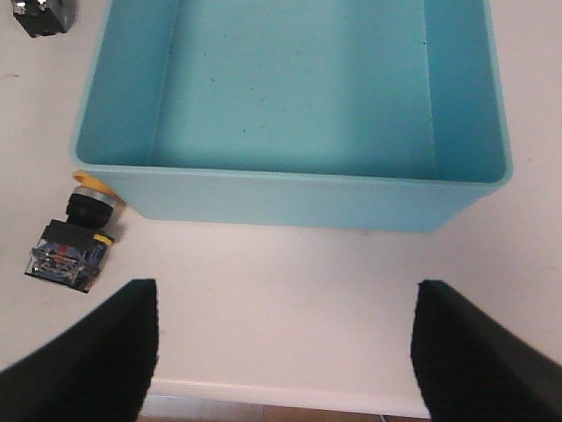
| deeper of the spot at (x=6, y=206) and the spot at (x=520, y=22) | the spot at (x=520, y=22) |
| viewer distance to the spot at (x=531, y=265) | 351 millimetres |
| Distance (the spot at (x=6, y=206), the spot at (x=533, y=417)) | 383 millimetres |
| depth to the spot at (x=208, y=137) | 385 millimetres |
| estimated depth of the spot at (x=533, y=417) | 67 millimetres |
| the spot at (x=175, y=112) camera range | 392 millimetres |
